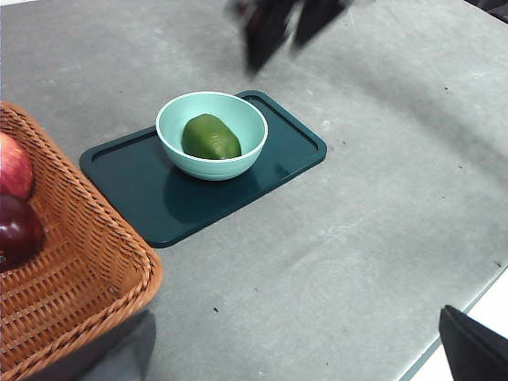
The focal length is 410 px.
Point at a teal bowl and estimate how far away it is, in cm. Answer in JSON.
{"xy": [242, 118], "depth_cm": 49.8}
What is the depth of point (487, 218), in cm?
51.3
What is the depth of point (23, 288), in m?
0.356
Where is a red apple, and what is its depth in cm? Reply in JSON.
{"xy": [21, 228], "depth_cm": 34.3}
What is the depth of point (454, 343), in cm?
11.0
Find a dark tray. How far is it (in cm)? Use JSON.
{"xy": [165, 203], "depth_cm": 44.7}
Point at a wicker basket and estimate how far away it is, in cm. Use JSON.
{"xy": [96, 273], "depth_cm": 37.5}
